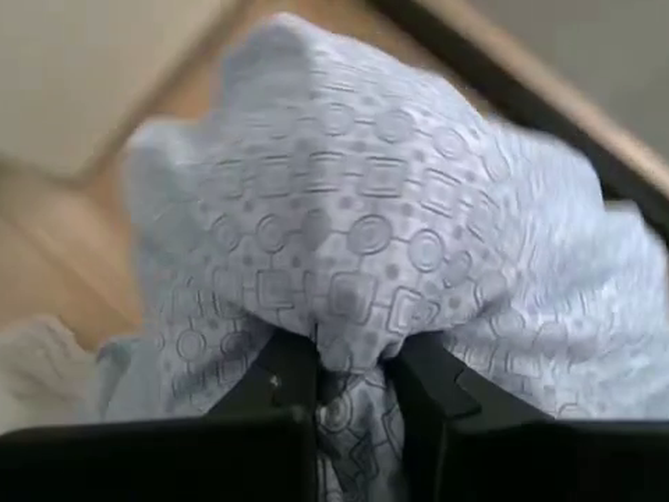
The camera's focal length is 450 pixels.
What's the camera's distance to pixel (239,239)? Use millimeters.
Estimated at 93 mm.

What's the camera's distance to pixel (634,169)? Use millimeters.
Estimated at 283 mm.

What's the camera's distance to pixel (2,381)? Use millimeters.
Estimated at 256 mm.

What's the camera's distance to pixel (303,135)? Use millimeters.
Estimated at 95 mm.

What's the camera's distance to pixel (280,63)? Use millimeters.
Estimated at 113 mm.

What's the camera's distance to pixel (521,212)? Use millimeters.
Estimated at 104 mm.

